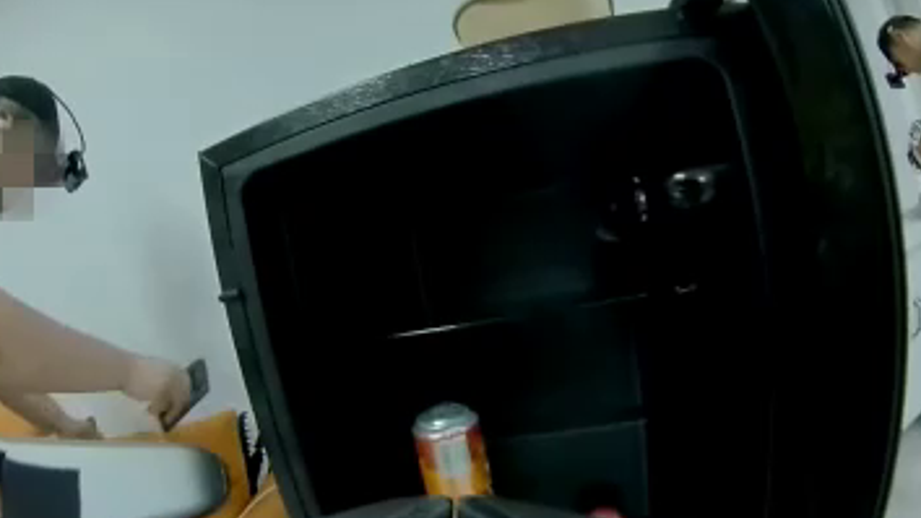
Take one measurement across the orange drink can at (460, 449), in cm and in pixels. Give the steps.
Physical span: about 5.8 cm
Edges: (420, 457), (484, 445)
Apparent span = sqrt((484 - 420)^2 + (457 - 445)^2) = 65 px
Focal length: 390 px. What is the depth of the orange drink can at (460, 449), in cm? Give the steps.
Depth = focal length * physical span / apparent span = 390 * 5.8 / 65 = 34.8 cm
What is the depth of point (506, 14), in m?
0.212
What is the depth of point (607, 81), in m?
0.198
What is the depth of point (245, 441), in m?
0.841
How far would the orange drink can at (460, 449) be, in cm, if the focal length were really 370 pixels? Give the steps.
Depth = focal length * physical span / apparent span = 370 * 5.8 / 65 = 33.0 cm
